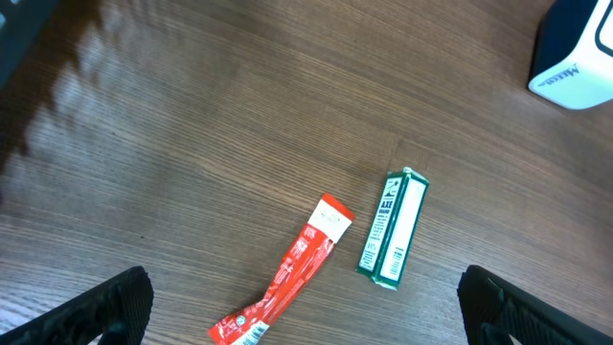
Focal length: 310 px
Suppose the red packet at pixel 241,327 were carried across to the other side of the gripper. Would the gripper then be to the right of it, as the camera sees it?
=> no
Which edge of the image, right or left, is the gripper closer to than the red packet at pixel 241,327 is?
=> right
